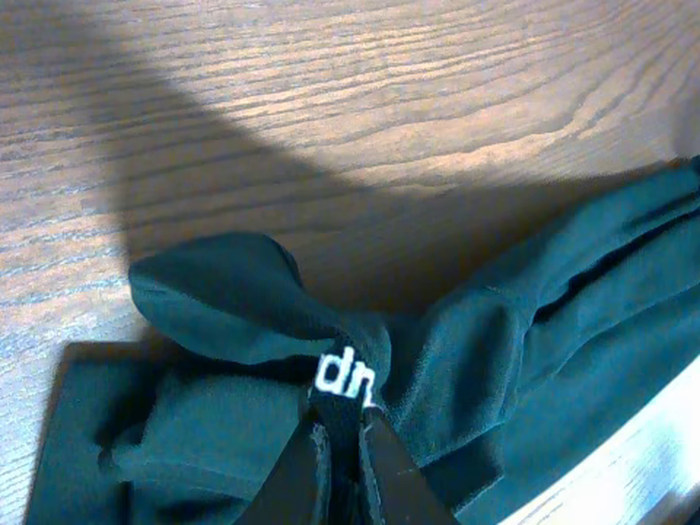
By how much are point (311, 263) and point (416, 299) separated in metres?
0.081

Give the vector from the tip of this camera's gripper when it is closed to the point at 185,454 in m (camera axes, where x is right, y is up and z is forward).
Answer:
(-0.074, -0.055, 0.121)

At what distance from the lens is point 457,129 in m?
0.342

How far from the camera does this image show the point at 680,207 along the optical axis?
0.431 m

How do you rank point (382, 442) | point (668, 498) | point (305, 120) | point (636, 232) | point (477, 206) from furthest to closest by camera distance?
point (668, 498)
point (636, 232)
point (477, 206)
point (305, 120)
point (382, 442)

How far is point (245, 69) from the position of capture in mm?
272

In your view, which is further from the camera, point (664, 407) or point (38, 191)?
point (664, 407)

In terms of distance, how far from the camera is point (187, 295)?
223mm

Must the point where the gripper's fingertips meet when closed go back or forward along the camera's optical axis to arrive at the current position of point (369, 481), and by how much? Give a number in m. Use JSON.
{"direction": "back", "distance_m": 0.029}

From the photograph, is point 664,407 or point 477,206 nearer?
point 477,206

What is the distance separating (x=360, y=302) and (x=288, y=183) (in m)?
0.087

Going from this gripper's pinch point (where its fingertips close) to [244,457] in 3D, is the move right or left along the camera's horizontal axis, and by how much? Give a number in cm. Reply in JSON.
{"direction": "left", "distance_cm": 4.9}

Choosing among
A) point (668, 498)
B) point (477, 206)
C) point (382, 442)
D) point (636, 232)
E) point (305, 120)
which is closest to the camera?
point (382, 442)

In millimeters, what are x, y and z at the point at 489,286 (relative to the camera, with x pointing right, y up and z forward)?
(89, -15, 304)

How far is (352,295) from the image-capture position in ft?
0.985

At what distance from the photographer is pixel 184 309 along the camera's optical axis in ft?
0.751

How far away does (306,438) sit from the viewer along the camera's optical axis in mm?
76

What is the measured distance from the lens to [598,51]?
41.8 cm

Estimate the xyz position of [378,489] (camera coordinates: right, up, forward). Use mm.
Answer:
(4, -30, 62)

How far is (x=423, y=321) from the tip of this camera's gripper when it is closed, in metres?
0.198

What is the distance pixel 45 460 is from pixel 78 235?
10.7 cm

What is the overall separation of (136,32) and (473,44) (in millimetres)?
233

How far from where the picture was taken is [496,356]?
29.0 cm

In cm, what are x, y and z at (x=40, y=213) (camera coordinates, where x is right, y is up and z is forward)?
(-14.8, 2.3, 22.3)

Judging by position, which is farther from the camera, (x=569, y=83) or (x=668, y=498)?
(x=668, y=498)

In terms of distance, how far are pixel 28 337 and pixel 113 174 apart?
0.088 m
